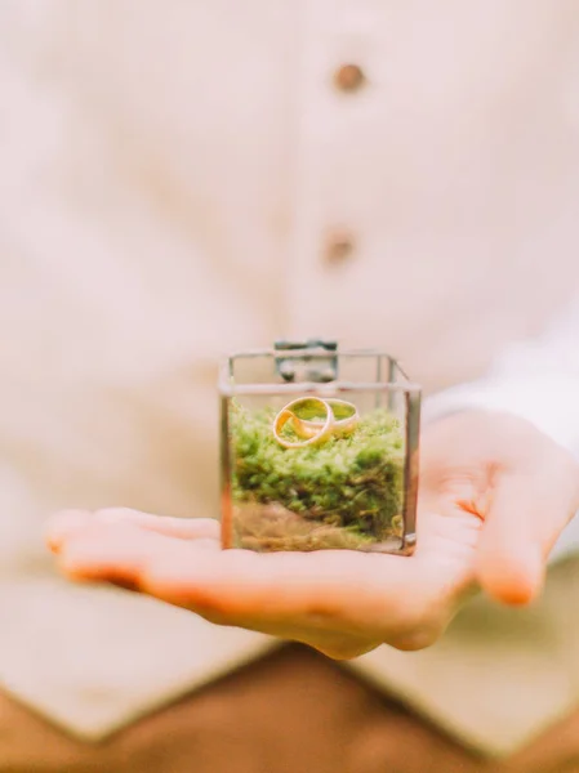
> 70 millimeters: is the glass box seen at 317,450 wider than that?
no
